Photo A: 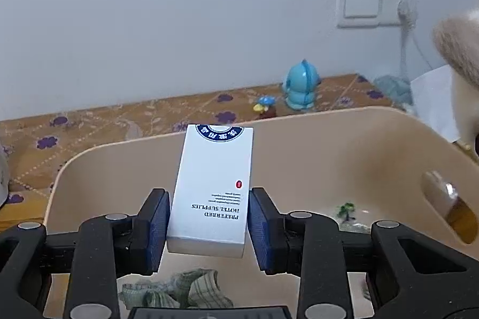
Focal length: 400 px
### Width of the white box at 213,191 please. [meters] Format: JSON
{"result_m": 0.027}

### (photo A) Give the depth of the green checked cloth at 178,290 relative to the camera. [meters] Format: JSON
{"result_m": 0.249}

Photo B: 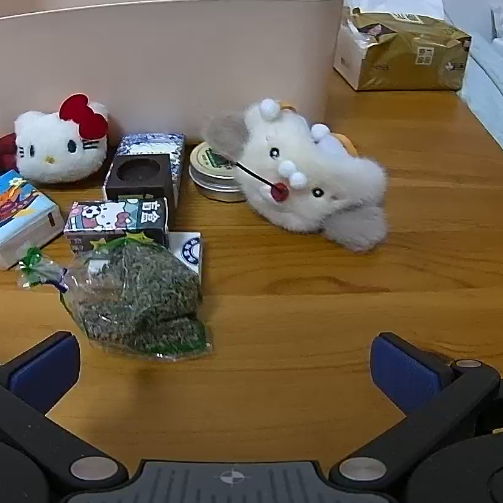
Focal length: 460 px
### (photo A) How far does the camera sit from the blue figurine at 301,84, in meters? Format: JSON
{"result_m": 0.542}

